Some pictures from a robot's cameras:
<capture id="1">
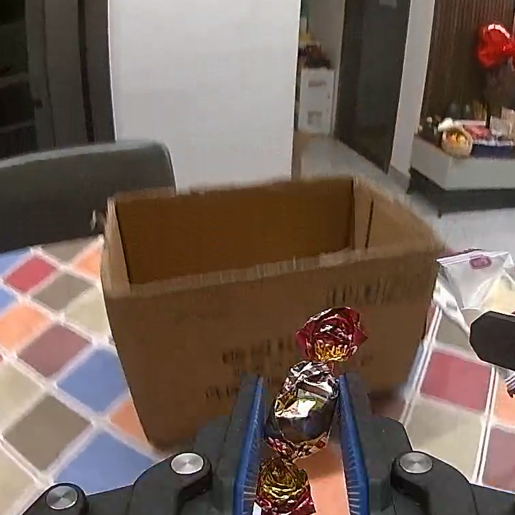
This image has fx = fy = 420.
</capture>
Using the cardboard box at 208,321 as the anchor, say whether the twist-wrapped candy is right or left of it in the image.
right

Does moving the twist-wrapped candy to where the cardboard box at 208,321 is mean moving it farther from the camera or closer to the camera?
farther

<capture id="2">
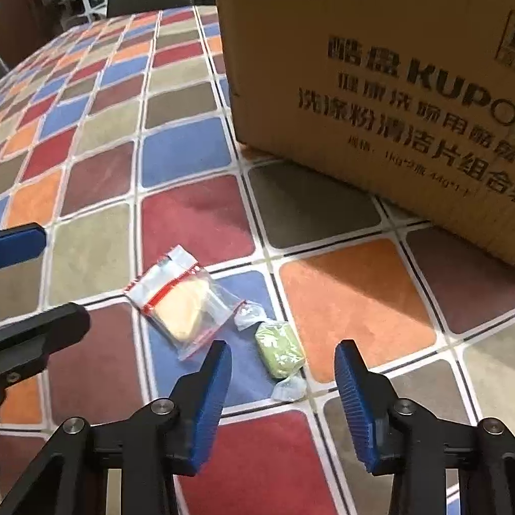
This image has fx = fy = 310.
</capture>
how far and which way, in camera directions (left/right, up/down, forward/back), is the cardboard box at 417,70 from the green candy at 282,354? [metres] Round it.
right: 0.06 m, then up: 0.12 m, then back: 0.03 m

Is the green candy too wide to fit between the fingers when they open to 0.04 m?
no

